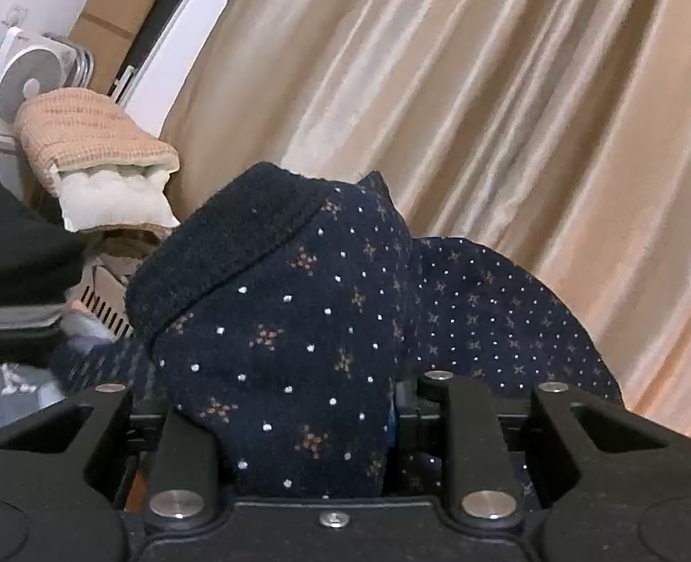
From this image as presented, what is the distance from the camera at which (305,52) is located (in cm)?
126.2

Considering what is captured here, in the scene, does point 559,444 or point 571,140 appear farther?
point 571,140

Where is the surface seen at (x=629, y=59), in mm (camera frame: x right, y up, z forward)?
(588, 436, 910)

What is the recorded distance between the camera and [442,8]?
1130mm

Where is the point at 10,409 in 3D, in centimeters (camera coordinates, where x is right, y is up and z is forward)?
(-34.8, -14.5, 46.8)

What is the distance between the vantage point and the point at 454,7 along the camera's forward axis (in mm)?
1120

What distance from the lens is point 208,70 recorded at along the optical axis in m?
1.43

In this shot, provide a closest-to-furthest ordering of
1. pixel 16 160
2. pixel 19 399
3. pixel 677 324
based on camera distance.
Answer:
pixel 19 399, pixel 677 324, pixel 16 160

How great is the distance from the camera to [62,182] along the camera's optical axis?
47.53 inches

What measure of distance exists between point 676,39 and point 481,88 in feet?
1.50

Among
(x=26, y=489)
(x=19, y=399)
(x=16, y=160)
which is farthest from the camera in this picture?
(x=16, y=160)

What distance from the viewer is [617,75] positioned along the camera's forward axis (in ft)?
3.03

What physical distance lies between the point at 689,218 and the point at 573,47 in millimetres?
429

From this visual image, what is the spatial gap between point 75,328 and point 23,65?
1.12 m

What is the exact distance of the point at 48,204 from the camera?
137.9cm

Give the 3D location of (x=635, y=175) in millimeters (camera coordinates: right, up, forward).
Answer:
(570, 192, 919)

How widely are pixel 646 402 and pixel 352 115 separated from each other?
919 mm

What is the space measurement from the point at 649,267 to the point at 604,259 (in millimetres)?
95

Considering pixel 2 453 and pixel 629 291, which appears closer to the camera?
pixel 2 453

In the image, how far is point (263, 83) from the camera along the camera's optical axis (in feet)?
4.33

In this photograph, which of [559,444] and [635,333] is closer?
[559,444]

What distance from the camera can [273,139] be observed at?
4.270ft

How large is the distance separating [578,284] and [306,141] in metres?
0.71
